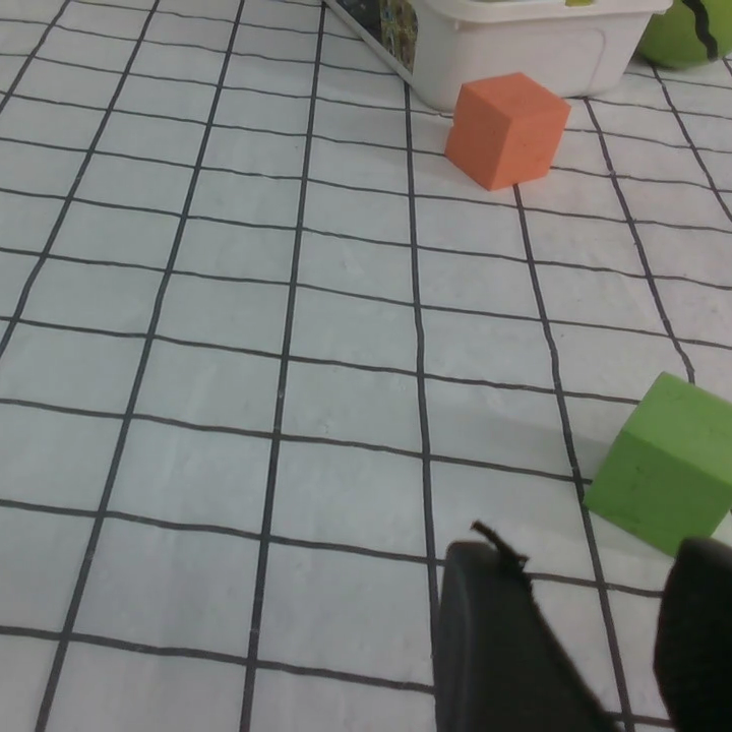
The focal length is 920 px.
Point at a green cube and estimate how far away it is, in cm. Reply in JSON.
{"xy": [678, 462], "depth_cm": 25.2}
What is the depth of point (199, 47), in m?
0.49
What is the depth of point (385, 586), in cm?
25.0
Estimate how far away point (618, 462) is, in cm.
26.3
